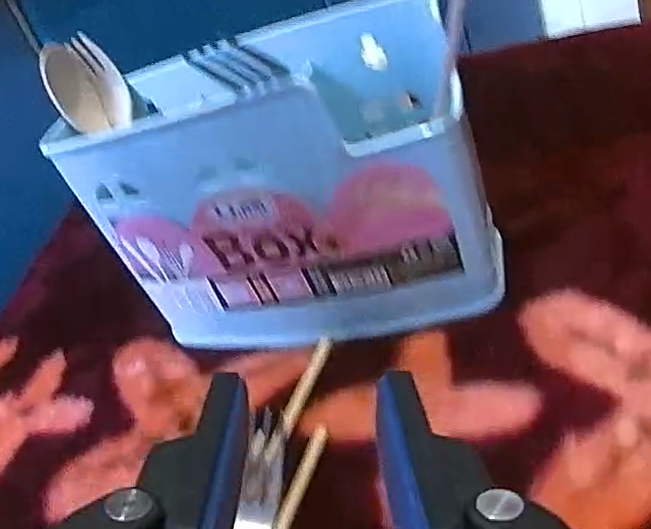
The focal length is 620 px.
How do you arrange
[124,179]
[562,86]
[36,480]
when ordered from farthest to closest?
[562,86] > [36,480] > [124,179]

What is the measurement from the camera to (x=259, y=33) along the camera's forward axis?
0.278 m

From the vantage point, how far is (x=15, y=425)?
333 mm

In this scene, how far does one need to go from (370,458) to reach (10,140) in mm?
626

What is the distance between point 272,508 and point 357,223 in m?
0.125

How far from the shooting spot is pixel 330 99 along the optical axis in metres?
0.290

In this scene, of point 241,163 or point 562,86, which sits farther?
point 562,86

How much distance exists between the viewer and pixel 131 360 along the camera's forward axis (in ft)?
1.144

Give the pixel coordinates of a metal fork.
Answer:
(252, 502)

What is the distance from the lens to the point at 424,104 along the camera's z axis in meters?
0.284

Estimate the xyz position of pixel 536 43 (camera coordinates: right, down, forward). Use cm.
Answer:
(17.9, -18.4, 47.5)

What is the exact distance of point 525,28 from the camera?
4.934 feet

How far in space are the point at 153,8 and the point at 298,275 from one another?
62.8 cm

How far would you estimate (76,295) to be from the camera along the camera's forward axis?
42.9 centimetres

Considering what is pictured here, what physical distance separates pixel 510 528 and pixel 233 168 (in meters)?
0.198

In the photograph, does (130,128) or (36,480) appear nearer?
(130,128)

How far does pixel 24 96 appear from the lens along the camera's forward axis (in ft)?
2.191

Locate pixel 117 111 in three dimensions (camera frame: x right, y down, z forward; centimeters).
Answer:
(-10.9, -7.9, 30.3)
